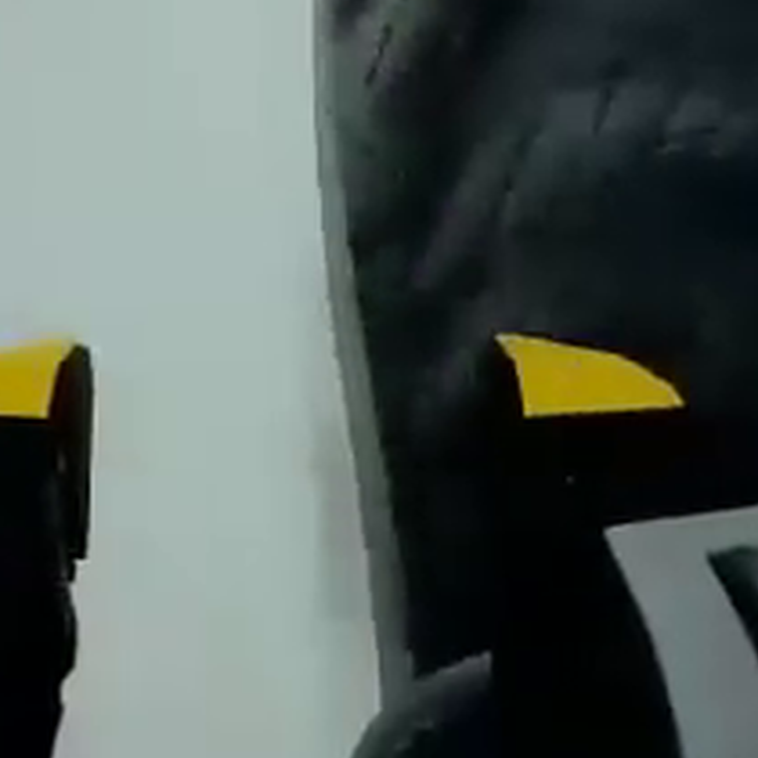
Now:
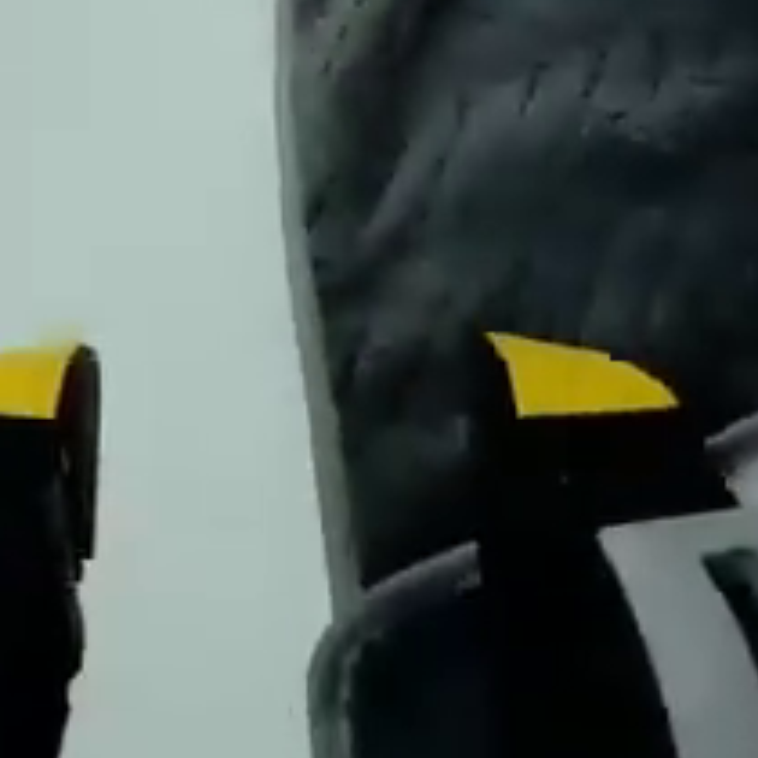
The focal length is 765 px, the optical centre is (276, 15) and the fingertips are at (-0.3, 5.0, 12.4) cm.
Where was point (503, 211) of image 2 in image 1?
[567, 228]
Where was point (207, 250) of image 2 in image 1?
[240, 262]
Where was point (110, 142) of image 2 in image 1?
[136, 143]
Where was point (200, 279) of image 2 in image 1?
[232, 293]
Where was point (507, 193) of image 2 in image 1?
[576, 212]
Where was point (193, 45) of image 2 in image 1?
[225, 42]
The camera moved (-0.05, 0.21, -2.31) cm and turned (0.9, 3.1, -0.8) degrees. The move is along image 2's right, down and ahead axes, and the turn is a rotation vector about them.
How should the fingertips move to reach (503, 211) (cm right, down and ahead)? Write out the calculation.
Match in image 1: (567, 228)
Lens distortion: too large to triangulate
Depth by eye ≈ 16.0 cm
Right of the camera ≈ 5.0 cm
Down from the camera ≈ 4.3 cm
Offset = (right, down, depth) - fingertips = (5.0, 4.3, 16.0) - (-0.3, 5.0, 12.4) = (5.3, -0.7, 3.6) cm
Is that point where the fingertips would close? no
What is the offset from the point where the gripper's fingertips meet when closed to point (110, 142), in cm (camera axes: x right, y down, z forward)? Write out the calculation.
Match in image 1: (136, 143)
Lens distortion: too large to triangulate
Depth by eye ≈ 26.0 cm
Right of the camera ≈ -5.8 cm
Down from the camera ≈ 4.4 cm
Offset = (right, down, depth) - fingertips = (-5.8, 4.4, 26.0) - (-0.3, 5.0, 12.4) = (-5.5, -0.6, 13.6) cm
Is that point where the fingertips would close? no
